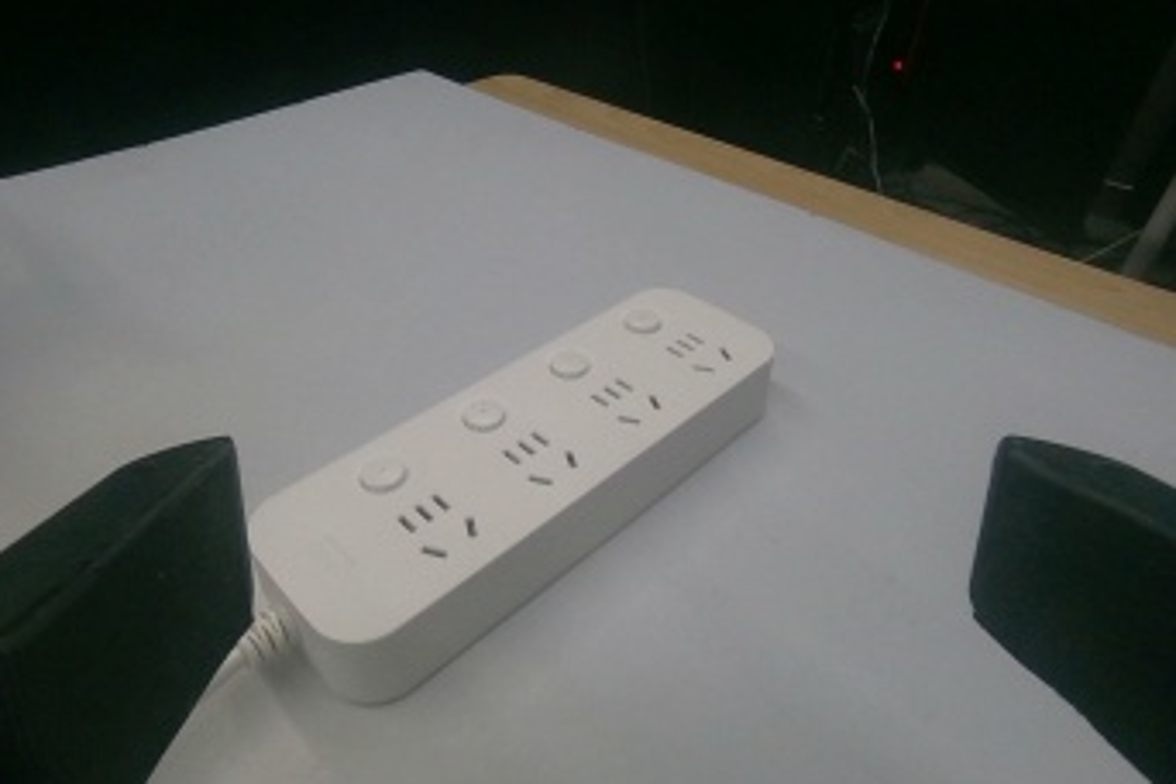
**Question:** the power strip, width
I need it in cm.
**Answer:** 7.3 cm

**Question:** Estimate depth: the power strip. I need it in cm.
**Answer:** 22.7 cm

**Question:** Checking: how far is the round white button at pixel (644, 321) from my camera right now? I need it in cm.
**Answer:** 30.5 cm

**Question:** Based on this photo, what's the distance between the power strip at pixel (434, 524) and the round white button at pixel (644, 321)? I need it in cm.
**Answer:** 13.0 cm

